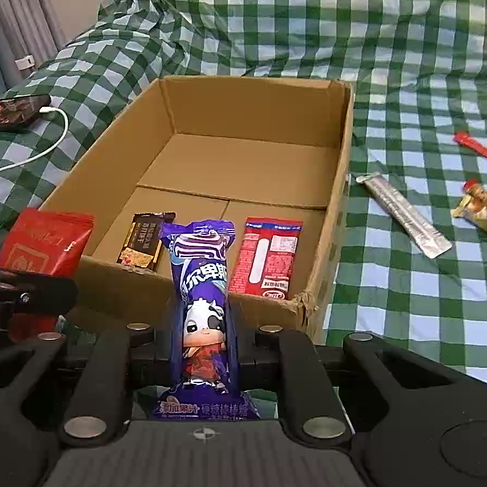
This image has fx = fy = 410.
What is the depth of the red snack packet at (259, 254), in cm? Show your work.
Real span ≈ 5.8 cm
Endpoints: (239, 250), (292, 262)
Apparent span = sqrt((292 - 239)^2 + (262 - 250)^2) = 54 px
Depth = focal length * real span / apparent span = 410 * 5.8 / 54 = 44.0 cm
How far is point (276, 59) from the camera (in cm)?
76.9
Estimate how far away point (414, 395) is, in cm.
6.1
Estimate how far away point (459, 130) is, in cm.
56.1
